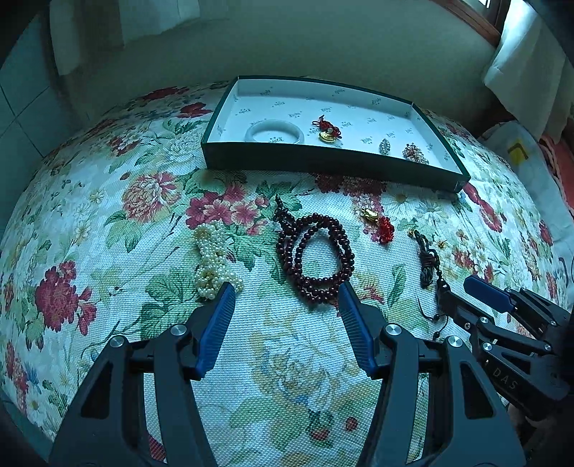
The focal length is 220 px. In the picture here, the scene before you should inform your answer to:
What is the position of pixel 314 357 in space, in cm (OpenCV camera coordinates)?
(1.9, 8.6, 13.2)

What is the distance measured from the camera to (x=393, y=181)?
23.1cm

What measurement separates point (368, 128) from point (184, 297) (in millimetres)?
319

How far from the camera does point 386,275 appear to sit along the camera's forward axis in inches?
6.68

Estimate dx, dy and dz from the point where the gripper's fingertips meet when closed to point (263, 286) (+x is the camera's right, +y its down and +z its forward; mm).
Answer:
(-16, 5, 27)

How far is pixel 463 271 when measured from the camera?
177 mm

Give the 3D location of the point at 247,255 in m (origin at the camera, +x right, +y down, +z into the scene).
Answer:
(-0.030, 0.018, 0.170)

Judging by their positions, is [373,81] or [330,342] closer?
[330,342]

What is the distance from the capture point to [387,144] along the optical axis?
258mm

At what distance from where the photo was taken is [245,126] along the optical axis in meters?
0.263

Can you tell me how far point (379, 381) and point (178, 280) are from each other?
16.9 cm

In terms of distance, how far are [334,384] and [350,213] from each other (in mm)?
147

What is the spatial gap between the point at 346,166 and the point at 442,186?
0.461 ft

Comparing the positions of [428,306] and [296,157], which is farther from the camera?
[296,157]

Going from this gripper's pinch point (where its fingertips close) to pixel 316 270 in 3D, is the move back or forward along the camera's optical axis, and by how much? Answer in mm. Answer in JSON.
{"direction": "forward", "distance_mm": 37}

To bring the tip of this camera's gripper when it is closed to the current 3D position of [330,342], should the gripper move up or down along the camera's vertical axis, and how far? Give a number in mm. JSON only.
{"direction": "down", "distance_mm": 43}

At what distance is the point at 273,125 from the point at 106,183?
22.5 centimetres

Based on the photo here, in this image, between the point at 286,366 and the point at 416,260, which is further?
the point at 416,260

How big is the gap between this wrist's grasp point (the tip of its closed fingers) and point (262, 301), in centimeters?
3.1

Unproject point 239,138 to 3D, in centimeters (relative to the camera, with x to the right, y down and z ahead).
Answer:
(-5.7, -11.3, 24.6)

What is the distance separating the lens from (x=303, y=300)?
0.155 metres

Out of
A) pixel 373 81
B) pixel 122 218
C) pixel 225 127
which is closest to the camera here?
pixel 122 218

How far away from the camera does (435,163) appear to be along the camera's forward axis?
0.269 metres

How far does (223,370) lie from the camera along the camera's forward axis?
0.122 meters

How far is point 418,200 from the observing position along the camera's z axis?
222mm

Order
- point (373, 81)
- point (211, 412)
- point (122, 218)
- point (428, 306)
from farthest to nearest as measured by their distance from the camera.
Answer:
1. point (373, 81)
2. point (122, 218)
3. point (428, 306)
4. point (211, 412)

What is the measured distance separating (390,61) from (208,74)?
0.479m
